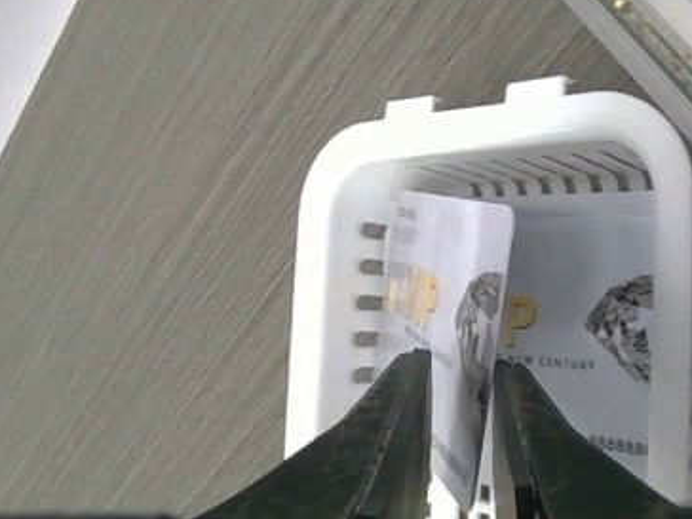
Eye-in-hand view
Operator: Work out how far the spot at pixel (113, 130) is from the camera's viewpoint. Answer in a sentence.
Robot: From the lens, the spot at pixel (113, 130) is about 37.3 cm away.
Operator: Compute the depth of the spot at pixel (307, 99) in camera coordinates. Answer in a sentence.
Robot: From where the picture was taken, the spot at pixel (307, 99) is about 28.2 cm away.
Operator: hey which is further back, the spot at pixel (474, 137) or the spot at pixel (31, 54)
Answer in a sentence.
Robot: Comparing the spot at pixel (474, 137) with the spot at pixel (31, 54), the object at greater depth is the spot at pixel (31, 54).
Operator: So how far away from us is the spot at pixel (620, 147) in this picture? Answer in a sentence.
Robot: The camera is separated from the spot at pixel (620, 147) by 15.8 cm.
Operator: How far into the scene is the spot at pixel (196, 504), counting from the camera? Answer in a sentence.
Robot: Seen from the camera, the spot at pixel (196, 504) lies at a depth of 31.6 cm.
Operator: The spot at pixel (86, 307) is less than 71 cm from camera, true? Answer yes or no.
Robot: Yes.
